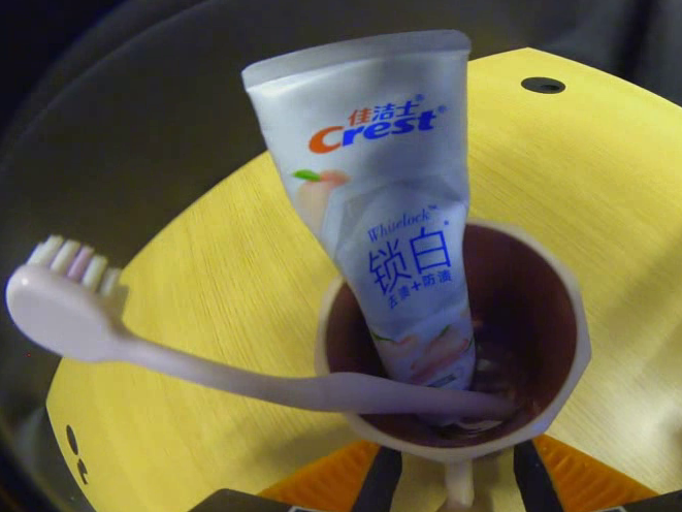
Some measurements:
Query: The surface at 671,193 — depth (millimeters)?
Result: approximately 159 mm
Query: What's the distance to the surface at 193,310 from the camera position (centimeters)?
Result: approximately 25.7 cm
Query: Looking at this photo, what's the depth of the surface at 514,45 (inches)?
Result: approximately 13.9 in
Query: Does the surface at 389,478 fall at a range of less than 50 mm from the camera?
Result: no
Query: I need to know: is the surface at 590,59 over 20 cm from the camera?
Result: yes
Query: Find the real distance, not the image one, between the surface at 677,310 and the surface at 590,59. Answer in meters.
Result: approximately 0.592 m
